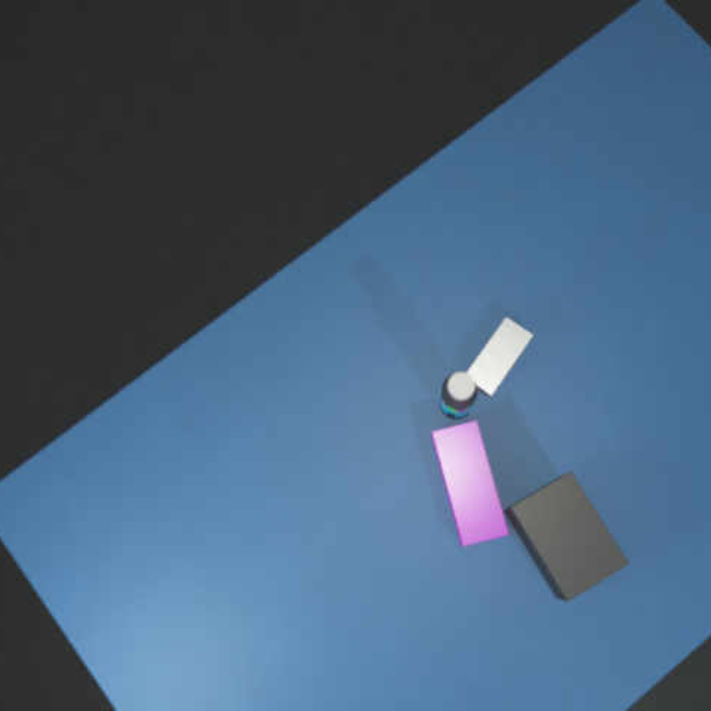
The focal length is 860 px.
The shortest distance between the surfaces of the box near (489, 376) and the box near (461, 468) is 0.04m.
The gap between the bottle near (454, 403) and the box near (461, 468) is 0.01m.
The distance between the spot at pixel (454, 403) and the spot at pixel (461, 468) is 0.09m.
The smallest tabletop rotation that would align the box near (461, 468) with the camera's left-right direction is 76°.
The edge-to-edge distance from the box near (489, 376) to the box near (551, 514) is 0.13m.
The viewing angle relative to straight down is 14°.
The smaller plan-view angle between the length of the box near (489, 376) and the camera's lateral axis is 54°.
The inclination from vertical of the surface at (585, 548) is 90°.
